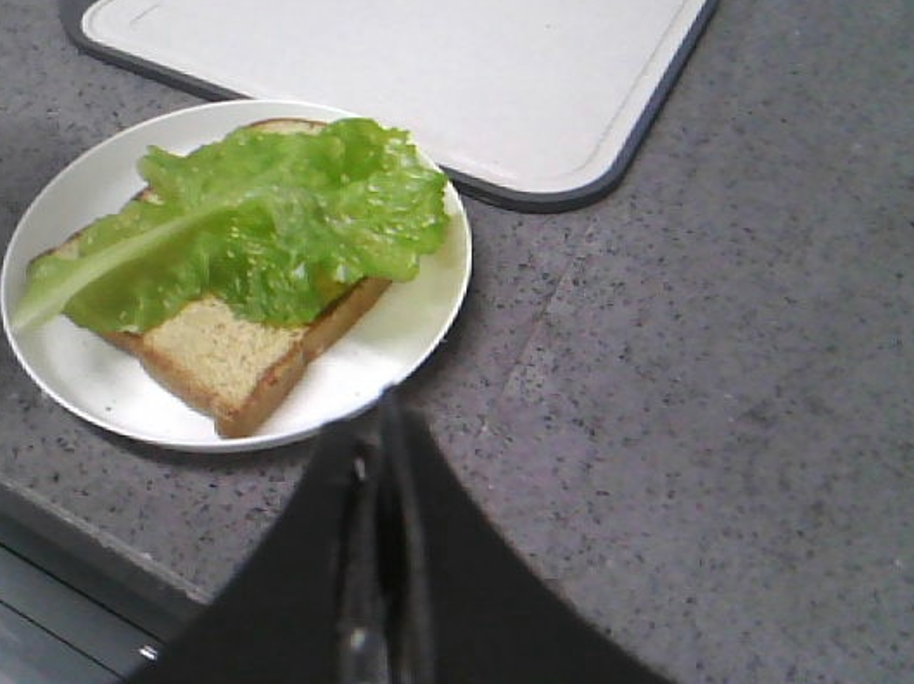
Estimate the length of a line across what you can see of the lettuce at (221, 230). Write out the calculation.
True span ≈ 14.2 cm
Edge pixels: (75, 243), (445, 211)
Span in pixels = √((445 - 75)² + (243 - 211)²) = 371 px
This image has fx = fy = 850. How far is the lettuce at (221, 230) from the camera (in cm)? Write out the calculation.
Depth = focal length × true span / span in pixels = 850 × 14.2 / 371 = 32.5 cm
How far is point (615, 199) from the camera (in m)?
0.380
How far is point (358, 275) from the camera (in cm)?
29.5
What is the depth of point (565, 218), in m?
0.372
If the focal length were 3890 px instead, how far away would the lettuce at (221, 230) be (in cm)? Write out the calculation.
Depth = focal length × true span / span in pixels = 3890 × 14.2 / 371 = 148.9 cm
